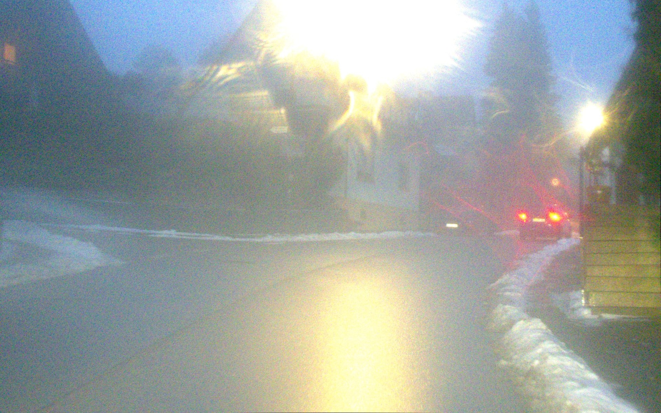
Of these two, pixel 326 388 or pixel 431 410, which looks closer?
pixel 431 410

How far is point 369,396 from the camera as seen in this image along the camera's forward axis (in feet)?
30.1

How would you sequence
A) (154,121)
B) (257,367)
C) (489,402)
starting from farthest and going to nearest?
(154,121) → (257,367) → (489,402)

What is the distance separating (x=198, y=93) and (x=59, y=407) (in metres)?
51.4

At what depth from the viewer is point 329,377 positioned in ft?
32.7

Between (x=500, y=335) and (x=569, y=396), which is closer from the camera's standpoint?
(x=569, y=396)

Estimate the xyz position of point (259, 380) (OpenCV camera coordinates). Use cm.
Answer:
(-57, 145, 969)

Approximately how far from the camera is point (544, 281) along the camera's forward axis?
2233 centimetres

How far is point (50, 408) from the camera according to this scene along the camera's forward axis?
8.17 metres

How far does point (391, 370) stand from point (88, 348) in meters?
2.97

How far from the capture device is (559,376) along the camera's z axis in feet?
31.1

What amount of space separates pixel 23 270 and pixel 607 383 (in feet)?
37.2

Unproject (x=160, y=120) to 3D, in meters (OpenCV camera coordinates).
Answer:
(-5.38, -2.62, 37.95)

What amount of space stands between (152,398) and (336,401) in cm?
137

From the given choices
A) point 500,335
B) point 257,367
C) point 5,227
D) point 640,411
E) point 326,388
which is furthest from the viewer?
point 5,227

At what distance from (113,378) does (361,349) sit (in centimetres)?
302

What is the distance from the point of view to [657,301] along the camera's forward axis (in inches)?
576

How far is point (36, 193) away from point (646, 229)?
24508mm

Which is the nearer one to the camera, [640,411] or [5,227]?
[640,411]

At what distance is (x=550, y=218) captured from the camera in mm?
47083

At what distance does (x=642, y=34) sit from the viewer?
12.4 meters

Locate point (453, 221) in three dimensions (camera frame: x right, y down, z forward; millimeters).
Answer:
(5633, 860, 53046)

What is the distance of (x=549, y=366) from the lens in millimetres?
9821
